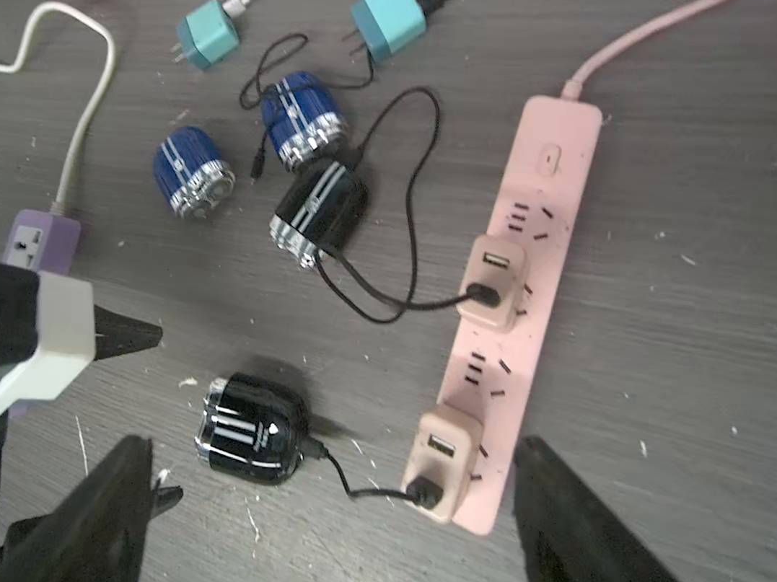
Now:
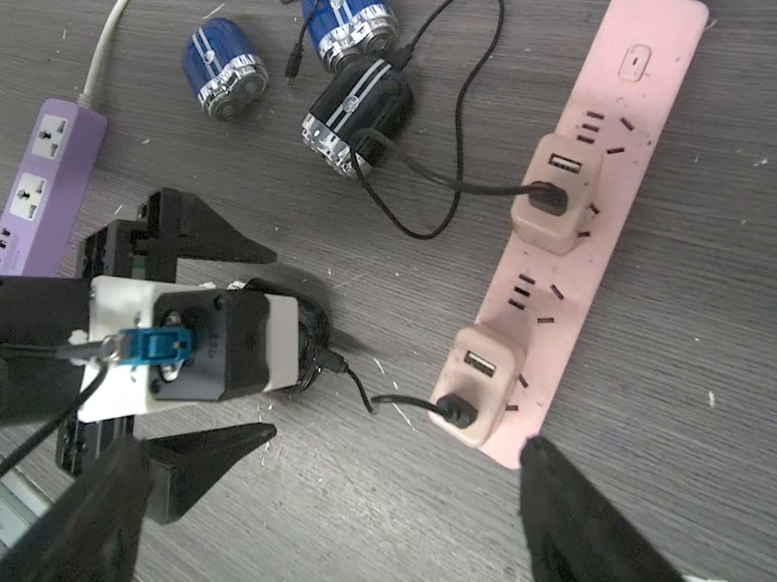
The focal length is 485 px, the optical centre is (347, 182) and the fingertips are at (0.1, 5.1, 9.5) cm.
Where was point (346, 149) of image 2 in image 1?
[311, 246]
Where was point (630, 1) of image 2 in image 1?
[540, 106]
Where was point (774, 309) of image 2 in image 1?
[684, 362]
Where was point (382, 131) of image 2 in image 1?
[342, 227]
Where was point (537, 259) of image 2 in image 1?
[485, 338]
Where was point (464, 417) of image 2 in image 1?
[431, 499]
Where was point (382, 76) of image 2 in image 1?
[339, 177]
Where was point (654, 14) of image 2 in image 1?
[560, 118]
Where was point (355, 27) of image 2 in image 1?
[311, 133]
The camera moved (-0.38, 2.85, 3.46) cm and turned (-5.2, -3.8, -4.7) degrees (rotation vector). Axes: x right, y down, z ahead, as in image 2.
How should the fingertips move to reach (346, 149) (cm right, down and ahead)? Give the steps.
In image 1: (311, 246)
Lens distortion: small, but non-square pixels can throw off triangulation
Estimated depth ≈ 29.9 cm
Right of the camera = (x - centre x) * depth / focal length = (346 - 347) * 29.9 / 485 = -0.1 cm
Down from the camera = (y - centre y) * depth / focal length = (149 - 182) * 29.9 / 485 = -2.0 cm
From the fingertips = (right, down, depth) - fingertips = (-0.1, -2.0, 29.9) - (0.1, 5.1, 9.5) = (-0.2, -7.1, 20.4) cm
Would closing now pinch that exact spot? no
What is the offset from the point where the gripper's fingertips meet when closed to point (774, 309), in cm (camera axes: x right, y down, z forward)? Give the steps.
In image 1: (684, 362)
Lens distortion: small
With the camera's turn undone = (684, 362) rotated by (5.2, 3.8, 4.7) degrees = (707, 349)
Disparity in x = 707 - 774 = -67 px
Pixels from centre = 707 - 347 = 360 px
Depth = (focal length * move right - pixels from centre * move ahead) / disparity = (485 * (-0.38) - 360 * 3.46) / (-67) = (-184.3 - 1245.6) / (-67) = -1429.9 / (-67) = 21.3 cm
Right of the camera ≈ 18.8 cm
Down from the camera ≈ 5.2 cm
From the fingertips = (right, down, depth) - fingertips = (18.8, 5.2, 21.3) - (0.1, 5.1, 9.5) = (18.7, 0.1, 11.8) cm
Would closing now pinch that exact spot? no
